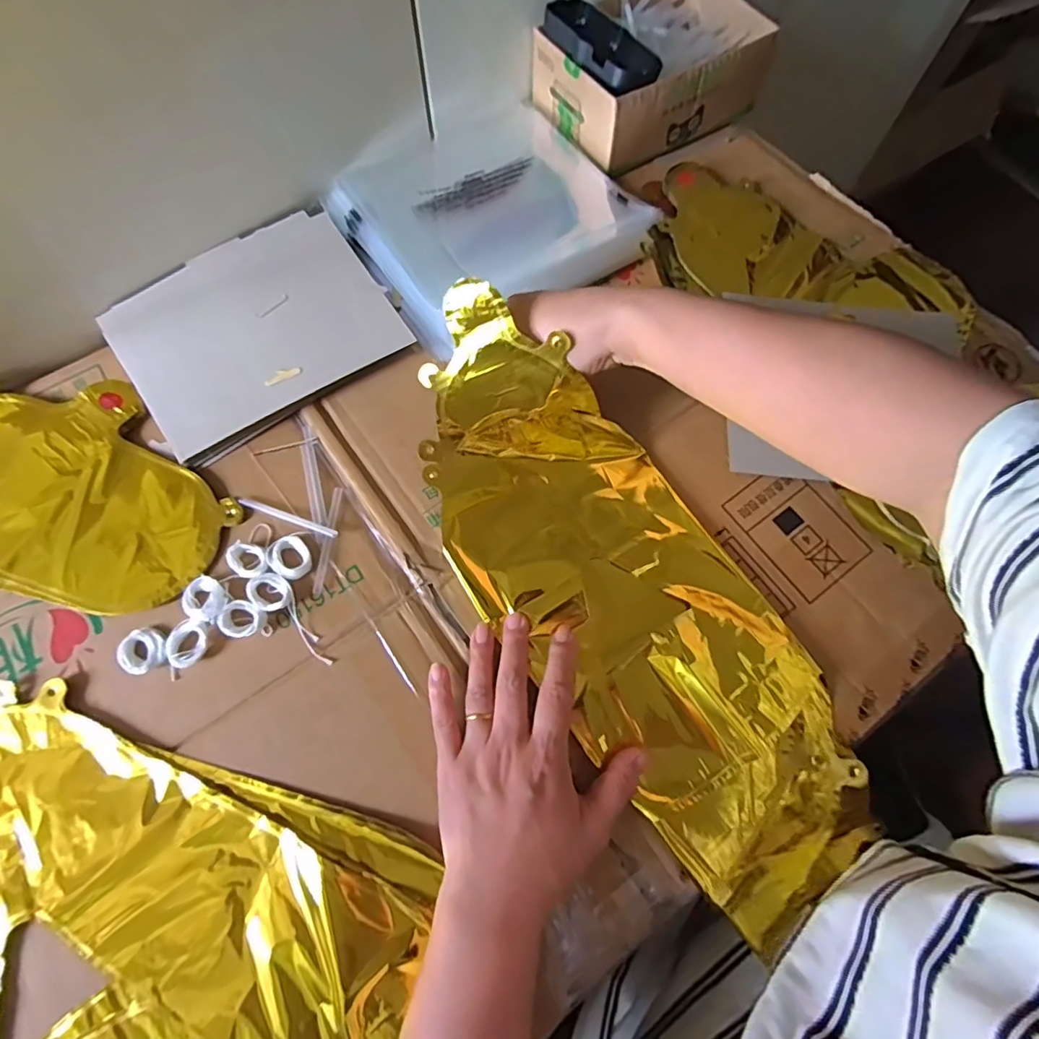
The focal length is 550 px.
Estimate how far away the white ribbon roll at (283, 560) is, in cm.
38.2
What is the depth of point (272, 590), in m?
0.37
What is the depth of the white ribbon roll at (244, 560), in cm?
38.1
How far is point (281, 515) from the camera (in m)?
0.39
